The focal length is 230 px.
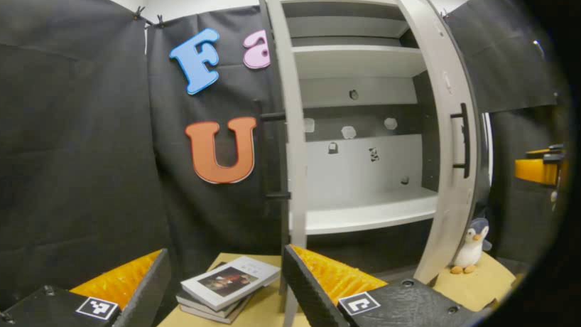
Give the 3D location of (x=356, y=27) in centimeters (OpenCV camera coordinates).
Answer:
(24.5, -46.6, 57.8)

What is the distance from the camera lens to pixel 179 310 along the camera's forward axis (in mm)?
549

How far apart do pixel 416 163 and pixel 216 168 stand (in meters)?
0.807

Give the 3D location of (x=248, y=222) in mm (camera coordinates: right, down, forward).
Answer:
(-178, 310, 997)

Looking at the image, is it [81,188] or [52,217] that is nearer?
[52,217]

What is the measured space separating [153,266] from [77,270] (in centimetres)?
78.6

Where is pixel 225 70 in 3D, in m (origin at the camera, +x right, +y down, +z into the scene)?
(-0.268, -0.466, 0.894)

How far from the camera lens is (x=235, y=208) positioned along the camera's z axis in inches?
38.59

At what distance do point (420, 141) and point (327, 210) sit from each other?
44.6 centimetres

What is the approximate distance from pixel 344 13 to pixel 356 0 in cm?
7.5

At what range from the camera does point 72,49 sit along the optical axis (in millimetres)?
395

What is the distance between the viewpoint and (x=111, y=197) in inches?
24.68

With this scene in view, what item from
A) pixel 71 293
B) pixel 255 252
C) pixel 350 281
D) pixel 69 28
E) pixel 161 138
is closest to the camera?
pixel 71 293

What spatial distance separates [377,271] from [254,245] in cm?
64.3

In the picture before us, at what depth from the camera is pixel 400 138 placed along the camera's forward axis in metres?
0.718

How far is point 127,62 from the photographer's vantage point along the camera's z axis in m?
0.674

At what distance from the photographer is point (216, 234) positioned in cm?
99.4

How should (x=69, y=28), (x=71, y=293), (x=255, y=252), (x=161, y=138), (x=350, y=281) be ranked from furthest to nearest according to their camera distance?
(x=255, y=252) > (x=161, y=138) > (x=69, y=28) > (x=350, y=281) > (x=71, y=293)

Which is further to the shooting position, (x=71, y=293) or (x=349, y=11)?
(x=349, y=11)

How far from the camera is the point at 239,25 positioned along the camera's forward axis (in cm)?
86.6

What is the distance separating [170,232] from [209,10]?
130.7 centimetres

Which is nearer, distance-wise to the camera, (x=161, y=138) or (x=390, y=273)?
(x=390, y=273)

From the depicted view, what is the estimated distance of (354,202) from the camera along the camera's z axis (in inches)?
26.38
